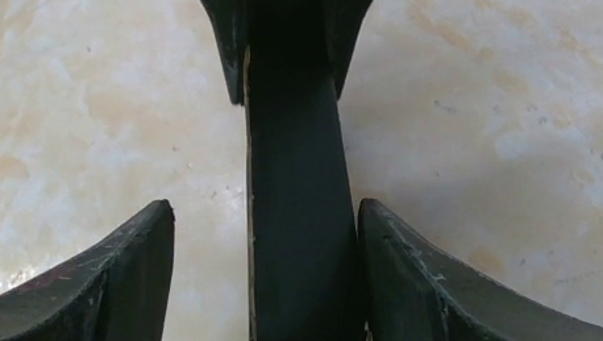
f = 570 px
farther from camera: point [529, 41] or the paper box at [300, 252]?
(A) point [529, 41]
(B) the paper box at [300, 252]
A
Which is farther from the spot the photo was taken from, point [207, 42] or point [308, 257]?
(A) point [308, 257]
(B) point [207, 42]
B
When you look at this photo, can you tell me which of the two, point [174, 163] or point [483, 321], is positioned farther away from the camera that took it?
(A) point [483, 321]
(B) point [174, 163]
B
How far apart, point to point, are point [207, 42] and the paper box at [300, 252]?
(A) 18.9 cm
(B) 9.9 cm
A
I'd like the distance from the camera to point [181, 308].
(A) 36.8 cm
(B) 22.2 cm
B
